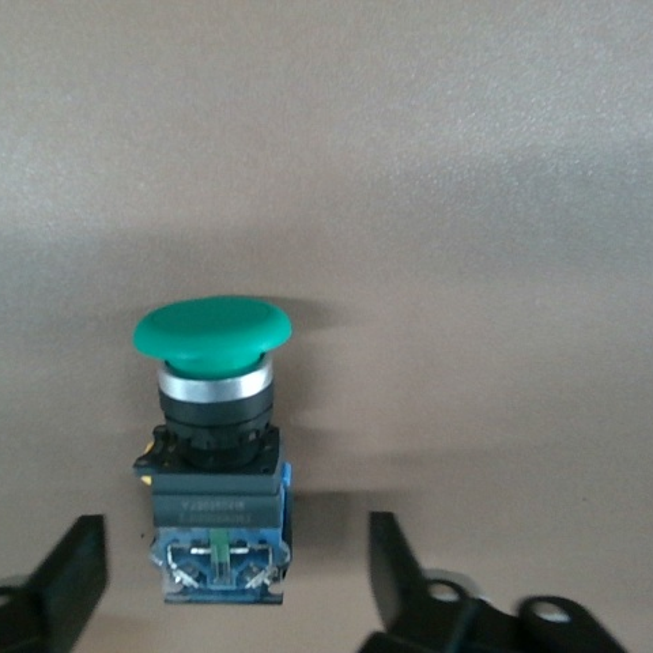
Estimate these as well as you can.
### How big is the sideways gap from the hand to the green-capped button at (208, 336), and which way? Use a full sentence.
The off-center distance of the green-capped button at (208, 336) from the gripper centerline is 5 mm to the left.

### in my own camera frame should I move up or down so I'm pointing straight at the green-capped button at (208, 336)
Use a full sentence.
For the jaws to point directly at the green-capped button at (208, 336), the camera frame direction is up.

